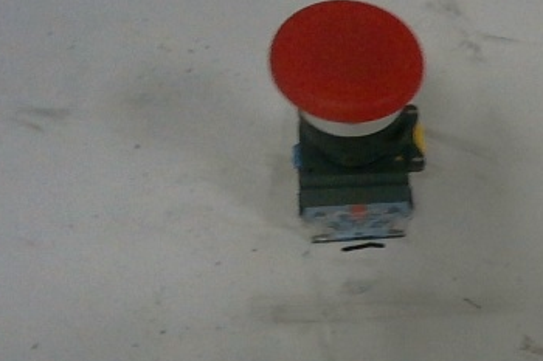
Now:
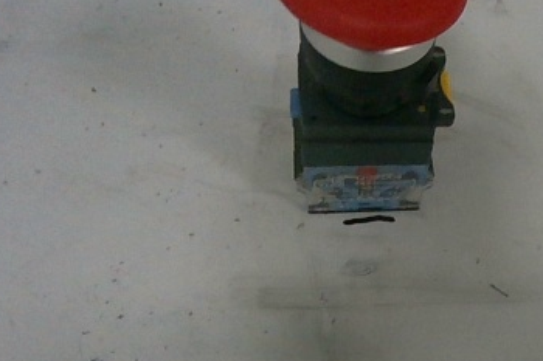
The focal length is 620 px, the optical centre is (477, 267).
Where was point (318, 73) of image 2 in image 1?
[312, 134]
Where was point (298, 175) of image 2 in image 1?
[302, 213]
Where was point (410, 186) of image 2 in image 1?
[395, 218]
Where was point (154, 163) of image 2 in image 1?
[187, 205]
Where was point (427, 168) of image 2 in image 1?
[407, 203]
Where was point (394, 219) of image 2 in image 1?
[384, 245]
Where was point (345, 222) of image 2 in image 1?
[342, 249]
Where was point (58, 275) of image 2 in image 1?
[113, 299]
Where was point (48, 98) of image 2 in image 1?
[102, 155]
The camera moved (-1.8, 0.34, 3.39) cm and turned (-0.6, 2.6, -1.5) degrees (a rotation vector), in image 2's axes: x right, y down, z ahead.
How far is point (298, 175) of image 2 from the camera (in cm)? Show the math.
Match in image 1: (302, 213)
Lens distortion: small
Without the rotation = (302, 213) rotated by (0.6, -2.6, 1.5) degrees = (273, 201)
Parallax in y = 201 - 175 = 26 px
Pixels from centre = 201 - 267 = -66 px
Depth = (focal length × move down - pixels from centre × move ahead) / parallax = (620 × 0.34 - (-66) × 3.39) / 26 = (210.8 - (-223.74)) / 26 = 434.54 / 26 = 16.7 cm
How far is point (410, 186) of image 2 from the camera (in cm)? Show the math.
Match in image 1: (395, 218)
Lens distortion: small
Without the rotation = (395, 218) rotated by (0.6, -2.6, 1.5) degrees = (368, 209)
Parallax in x = 368 - 410 = -42 px
Pixels from centre = 368 - 477 = -109 px
Depth = (focal length × move right - pixels from centre × move ahead) / parallax = (620 × (-1.8) - (-109) × 3.39) / (-42) = (-1116 - (-369.51)) / (-42) = -746.49 / (-42) = 17.8 cm
